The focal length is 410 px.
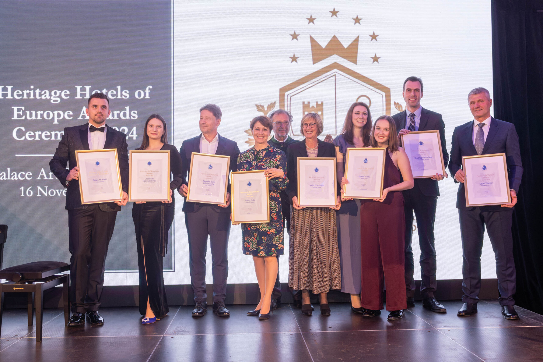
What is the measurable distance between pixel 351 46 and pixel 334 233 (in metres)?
2.03

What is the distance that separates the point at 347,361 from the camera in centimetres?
236

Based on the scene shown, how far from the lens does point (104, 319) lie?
3.39m

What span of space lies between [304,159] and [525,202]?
2602mm

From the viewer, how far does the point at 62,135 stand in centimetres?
339

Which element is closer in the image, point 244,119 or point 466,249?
point 466,249

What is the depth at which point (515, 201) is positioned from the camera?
323 centimetres

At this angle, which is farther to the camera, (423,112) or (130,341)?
(423,112)

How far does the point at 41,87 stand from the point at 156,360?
3024 mm

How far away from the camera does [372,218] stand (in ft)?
10.6

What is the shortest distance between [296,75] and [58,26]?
2428 mm

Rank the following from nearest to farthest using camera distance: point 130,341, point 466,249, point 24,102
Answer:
point 130,341, point 466,249, point 24,102

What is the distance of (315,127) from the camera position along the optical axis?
10.9 feet

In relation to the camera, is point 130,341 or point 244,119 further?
point 244,119

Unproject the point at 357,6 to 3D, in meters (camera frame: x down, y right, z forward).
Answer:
(-1.81, 0.89, 4.27)

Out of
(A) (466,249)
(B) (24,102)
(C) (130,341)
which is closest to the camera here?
(C) (130,341)

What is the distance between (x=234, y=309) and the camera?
147 inches

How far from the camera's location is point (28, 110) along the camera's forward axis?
4.05 metres

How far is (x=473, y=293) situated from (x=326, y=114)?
6.85 ft

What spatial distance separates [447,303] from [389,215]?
4.45 feet

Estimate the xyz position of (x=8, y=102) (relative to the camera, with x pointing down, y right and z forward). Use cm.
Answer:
(-77, -258, 405)

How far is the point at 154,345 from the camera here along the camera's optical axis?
270 centimetres

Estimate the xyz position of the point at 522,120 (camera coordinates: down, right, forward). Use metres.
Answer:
(-0.64, 2.63, 4.32)
